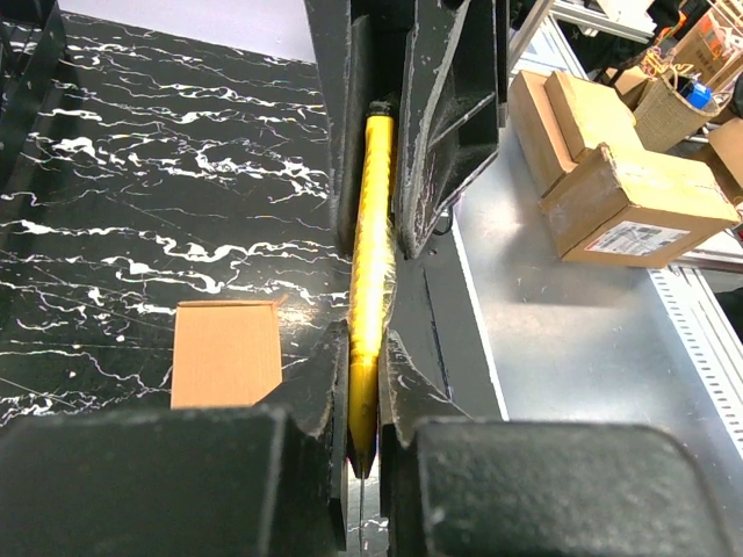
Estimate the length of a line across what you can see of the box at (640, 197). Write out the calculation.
Real span ≈ 17.4 cm
Edges: (635, 265), (645, 151)
Apparent span = √((645 − 635)² + (265 − 151)²) = 114 px
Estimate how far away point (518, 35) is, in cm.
71.5
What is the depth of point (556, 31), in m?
1.117
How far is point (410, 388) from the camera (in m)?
0.095
